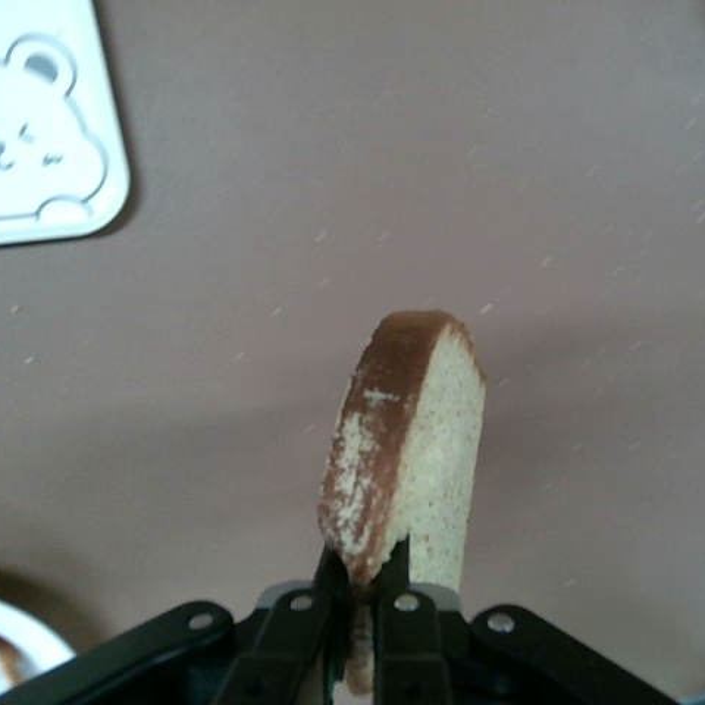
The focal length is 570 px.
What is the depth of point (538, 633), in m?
0.106
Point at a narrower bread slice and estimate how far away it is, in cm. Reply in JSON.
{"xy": [397, 483], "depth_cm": 12.8}
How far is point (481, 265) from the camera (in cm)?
40.2
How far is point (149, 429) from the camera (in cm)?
37.8
